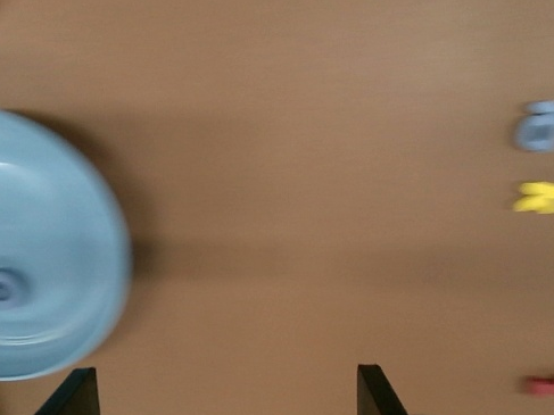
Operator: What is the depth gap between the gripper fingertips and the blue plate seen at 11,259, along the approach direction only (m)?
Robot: 0.157
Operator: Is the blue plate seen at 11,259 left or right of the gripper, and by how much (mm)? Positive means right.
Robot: -165
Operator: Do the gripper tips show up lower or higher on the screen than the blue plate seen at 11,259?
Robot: lower
